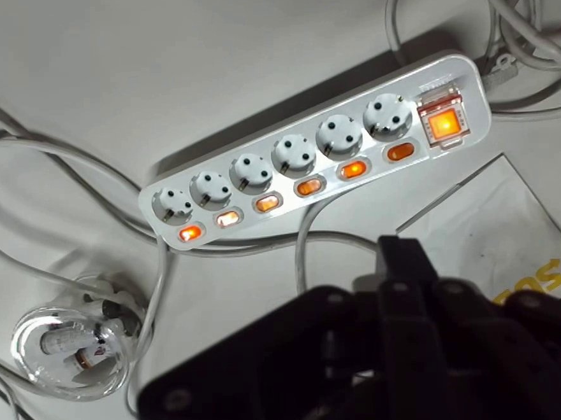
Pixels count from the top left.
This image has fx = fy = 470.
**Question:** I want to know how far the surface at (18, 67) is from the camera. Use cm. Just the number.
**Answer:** 44.7

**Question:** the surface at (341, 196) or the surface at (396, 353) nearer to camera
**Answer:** surface at (396, 353)

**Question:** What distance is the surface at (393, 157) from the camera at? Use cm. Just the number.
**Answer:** 38.5

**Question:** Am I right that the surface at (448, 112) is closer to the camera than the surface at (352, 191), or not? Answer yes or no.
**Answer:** yes

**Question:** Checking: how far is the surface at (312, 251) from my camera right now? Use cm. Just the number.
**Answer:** 48.4

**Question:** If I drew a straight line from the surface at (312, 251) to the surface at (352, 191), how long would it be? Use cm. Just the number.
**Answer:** 7.8

